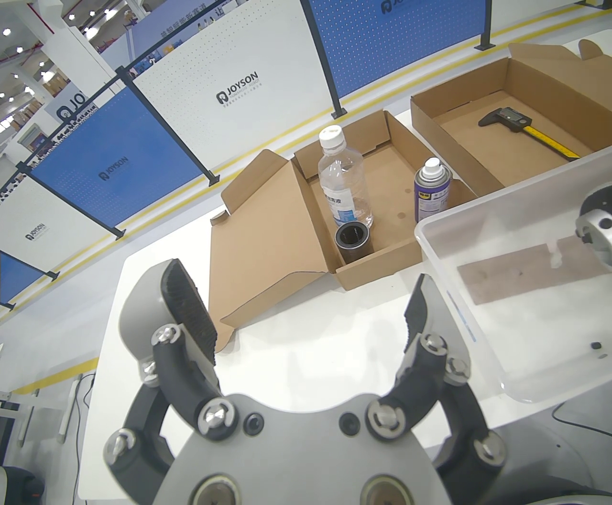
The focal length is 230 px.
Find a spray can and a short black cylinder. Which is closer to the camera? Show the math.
Spray can: pixel (432, 181), depth ≈ 28.8 cm
Short black cylinder: pixel (354, 242), depth ≈ 34.9 cm
Depths: 28.8 < 34.9
Closer: spray can
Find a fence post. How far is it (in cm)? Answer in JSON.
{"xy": [338, 111], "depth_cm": 214.6}
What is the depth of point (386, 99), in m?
2.00
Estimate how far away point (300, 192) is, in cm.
43.0
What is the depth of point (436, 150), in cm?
43.0
